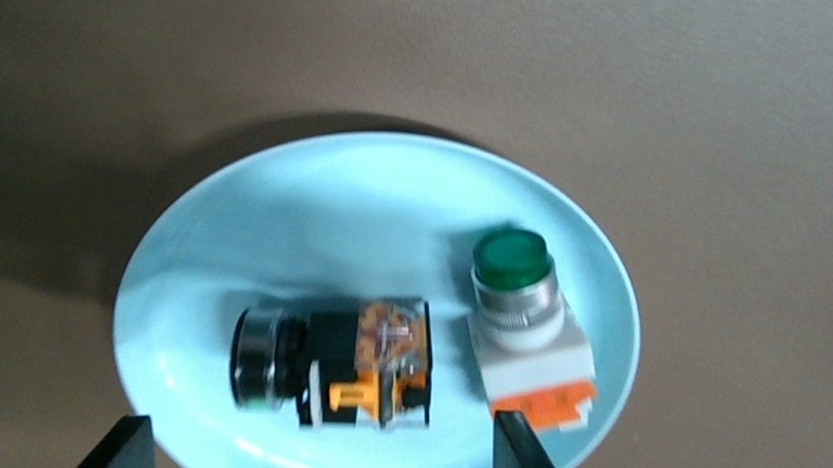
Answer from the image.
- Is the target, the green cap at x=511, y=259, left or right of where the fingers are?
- Right.
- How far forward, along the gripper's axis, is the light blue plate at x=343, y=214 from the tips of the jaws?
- 3.7 centimeters.
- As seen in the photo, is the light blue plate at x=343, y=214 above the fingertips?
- Yes.
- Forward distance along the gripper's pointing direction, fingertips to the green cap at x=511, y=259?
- 2.6 centimeters.
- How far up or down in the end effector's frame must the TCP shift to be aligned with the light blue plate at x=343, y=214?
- Up: 5.7 centimeters.
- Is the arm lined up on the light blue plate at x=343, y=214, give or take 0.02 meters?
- No.
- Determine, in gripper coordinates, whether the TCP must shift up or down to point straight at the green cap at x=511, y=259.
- Up.
